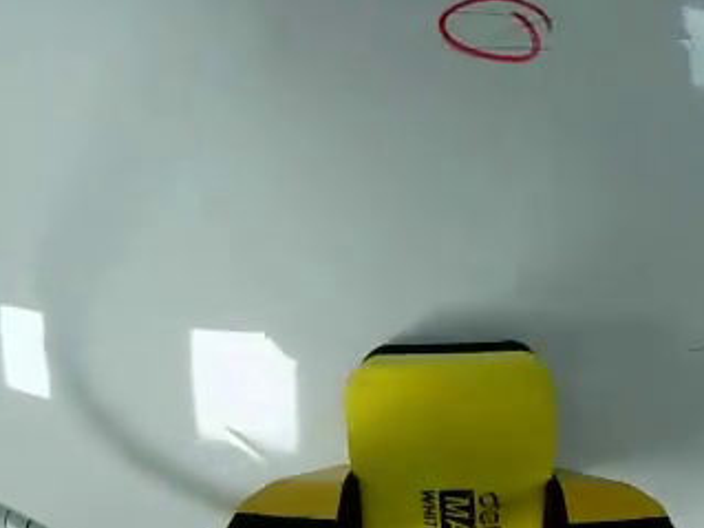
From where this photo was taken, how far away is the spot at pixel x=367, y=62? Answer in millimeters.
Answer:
Roughly 132 millimeters.
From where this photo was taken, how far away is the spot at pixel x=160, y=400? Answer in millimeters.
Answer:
Roughly 148 millimeters.
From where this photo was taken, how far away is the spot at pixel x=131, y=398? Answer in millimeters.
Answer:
Roughly 151 millimeters.
